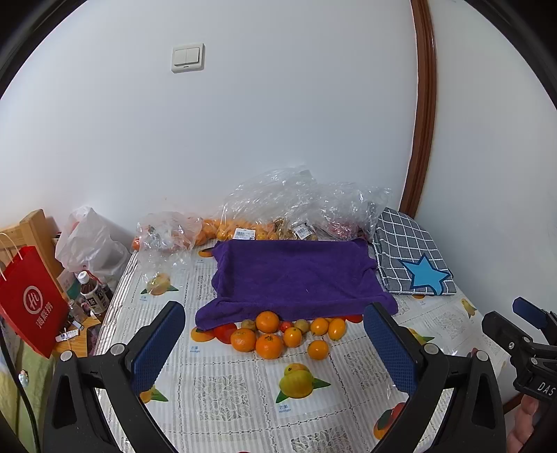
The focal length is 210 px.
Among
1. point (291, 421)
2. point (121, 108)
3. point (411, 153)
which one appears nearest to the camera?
point (291, 421)

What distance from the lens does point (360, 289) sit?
0.437 meters

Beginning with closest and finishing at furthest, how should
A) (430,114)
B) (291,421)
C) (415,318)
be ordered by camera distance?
(291,421)
(415,318)
(430,114)

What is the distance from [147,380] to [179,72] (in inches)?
25.56

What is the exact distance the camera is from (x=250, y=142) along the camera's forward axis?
55.9 centimetres

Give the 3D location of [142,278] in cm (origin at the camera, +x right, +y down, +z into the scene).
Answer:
(-30.9, 8.6, 42.6)

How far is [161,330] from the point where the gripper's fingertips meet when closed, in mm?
72

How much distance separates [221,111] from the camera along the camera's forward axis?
494 mm

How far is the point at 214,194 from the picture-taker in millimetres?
619

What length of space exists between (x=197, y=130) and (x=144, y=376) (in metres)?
0.597

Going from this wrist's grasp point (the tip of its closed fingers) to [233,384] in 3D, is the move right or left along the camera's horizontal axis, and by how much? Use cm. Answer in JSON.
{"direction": "left", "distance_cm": 6.1}

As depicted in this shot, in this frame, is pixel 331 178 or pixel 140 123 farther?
pixel 331 178

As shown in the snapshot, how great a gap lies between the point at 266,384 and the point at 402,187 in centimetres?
82.8

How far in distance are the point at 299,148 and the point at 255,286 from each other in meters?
0.419

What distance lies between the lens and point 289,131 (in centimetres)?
56.2

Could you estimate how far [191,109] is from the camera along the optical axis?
471 millimetres

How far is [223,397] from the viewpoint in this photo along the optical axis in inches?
9.47

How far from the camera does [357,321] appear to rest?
38.0 cm

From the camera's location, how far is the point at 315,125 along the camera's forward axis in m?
0.563

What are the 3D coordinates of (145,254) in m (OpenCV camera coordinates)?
(-0.298, 0.031, 0.429)

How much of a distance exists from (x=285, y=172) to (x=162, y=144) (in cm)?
37.9

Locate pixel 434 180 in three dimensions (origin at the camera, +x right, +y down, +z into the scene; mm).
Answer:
(596, -227, 607)

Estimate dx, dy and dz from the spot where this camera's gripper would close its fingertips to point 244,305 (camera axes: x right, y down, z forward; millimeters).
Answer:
(-53, 77, 229)

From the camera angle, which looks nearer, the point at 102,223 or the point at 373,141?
the point at 102,223

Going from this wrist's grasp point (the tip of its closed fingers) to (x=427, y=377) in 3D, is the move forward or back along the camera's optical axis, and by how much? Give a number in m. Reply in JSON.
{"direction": "back", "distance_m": 0.082}

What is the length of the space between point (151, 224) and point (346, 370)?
0.529 m

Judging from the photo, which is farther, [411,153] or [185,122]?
[411,153]
